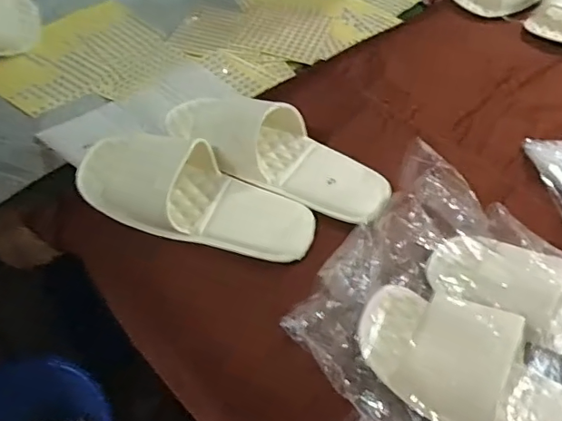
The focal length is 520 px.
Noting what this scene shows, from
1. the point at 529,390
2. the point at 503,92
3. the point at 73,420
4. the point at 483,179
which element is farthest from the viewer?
the point at 73,420

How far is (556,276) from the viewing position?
439 millimetres

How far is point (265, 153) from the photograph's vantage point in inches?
22.24

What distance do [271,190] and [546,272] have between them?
0.858 feet

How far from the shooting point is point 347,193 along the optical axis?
55.2cm

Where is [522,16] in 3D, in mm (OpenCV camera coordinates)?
(369, -297, 805)

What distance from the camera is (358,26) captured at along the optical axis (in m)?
0.954

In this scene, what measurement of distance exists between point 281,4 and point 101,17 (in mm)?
336

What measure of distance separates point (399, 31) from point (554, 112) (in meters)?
0.255

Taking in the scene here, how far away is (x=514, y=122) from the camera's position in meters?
0.659

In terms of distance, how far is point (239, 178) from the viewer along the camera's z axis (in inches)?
21.34

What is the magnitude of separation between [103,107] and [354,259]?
474 millimetres

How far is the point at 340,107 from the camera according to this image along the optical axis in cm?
63.7

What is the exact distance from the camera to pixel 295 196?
540 mm

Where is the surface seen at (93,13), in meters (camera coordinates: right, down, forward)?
(-0.327, -0.345, 0.891)

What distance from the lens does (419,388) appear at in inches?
15.86

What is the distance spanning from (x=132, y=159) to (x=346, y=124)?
25.7cm

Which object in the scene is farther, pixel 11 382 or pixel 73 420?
pixel 73 420

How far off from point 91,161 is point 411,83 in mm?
419

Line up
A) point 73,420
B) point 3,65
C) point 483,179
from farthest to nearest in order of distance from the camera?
point 73,420, point 3,65, point 483,179

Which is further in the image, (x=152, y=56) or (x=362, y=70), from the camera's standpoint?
(x=152, y=56)

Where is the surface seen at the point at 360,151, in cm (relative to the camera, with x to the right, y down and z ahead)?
(9.2, -6.9, 60.3)

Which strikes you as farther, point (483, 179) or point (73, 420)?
point (73, 420)
